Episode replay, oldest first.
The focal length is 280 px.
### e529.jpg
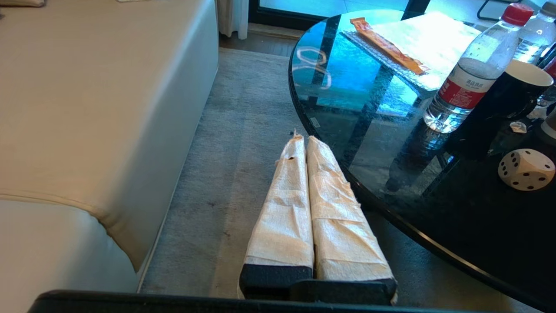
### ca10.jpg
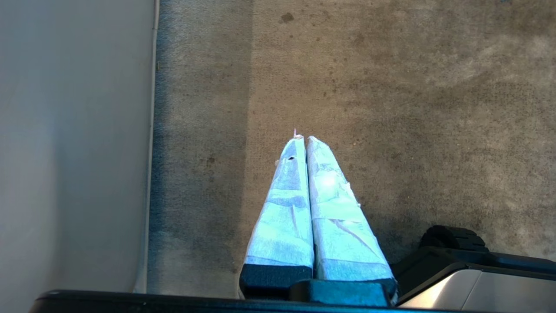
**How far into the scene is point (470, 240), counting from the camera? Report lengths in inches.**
Around 19.3 in.

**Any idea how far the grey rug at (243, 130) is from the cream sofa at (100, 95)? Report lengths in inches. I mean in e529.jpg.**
About 25.2 in, straight-line.

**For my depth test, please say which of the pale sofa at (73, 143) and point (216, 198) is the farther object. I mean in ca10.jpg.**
Point (216, 198) sits farther back.

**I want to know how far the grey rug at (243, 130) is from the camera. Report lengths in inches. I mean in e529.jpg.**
Depth: 43.2 in.

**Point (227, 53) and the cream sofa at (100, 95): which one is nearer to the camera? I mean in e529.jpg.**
The cream sofa at (100, 95) is nearer the lens.

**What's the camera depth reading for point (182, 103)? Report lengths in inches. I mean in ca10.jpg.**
About 22.9 in from the camera.

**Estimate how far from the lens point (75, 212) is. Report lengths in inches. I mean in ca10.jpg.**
The depth is 9.7 in.

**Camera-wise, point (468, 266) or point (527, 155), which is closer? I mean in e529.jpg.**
Point (468, 266) is nearer.

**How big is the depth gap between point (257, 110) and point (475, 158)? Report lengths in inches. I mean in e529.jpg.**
Approximately 27.4 in.

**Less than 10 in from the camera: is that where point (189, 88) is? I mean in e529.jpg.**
Nope

